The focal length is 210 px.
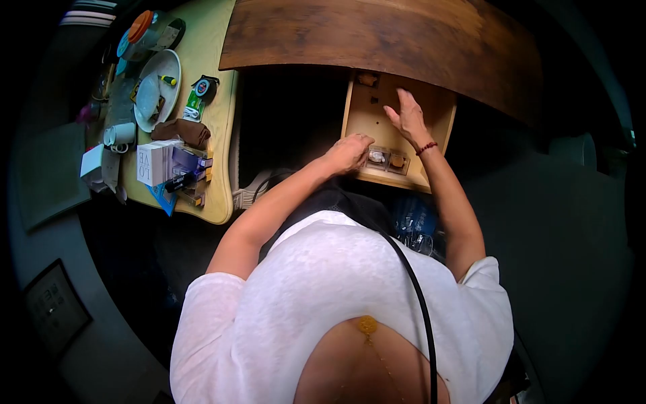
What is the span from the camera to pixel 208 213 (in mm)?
599

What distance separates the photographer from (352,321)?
0.569ft

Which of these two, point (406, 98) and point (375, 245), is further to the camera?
point (406, 98)

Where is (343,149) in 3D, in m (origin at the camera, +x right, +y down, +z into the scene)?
(0.036, -0.095, 0.384)

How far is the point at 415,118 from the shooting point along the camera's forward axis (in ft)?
1.176

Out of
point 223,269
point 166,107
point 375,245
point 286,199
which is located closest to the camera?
point 375,245

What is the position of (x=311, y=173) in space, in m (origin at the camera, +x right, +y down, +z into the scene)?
(-0.023, -0.045, 0.358)

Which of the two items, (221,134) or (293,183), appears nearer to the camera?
(293,183)

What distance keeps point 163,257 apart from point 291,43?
2633 mm

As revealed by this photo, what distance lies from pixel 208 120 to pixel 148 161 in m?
0.220

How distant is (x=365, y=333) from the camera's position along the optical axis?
16.3cm

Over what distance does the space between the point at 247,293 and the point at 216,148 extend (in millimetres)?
487

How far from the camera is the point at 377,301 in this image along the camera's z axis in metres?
0.190

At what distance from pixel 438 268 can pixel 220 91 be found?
64.7 centimetres

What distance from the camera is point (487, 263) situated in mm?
218

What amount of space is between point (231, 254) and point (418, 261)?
0.824ft

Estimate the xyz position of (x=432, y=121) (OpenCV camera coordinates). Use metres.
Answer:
(0.306, -0.222, 0.504)

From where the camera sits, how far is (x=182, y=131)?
0.503 metres

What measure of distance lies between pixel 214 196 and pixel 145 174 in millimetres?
245

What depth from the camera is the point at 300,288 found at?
0.191 metres

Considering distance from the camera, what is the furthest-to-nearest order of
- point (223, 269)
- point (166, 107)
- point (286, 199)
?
point (166, 107) > point (286, 199) > point (223, 269)

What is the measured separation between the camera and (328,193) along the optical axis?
387 millimetres
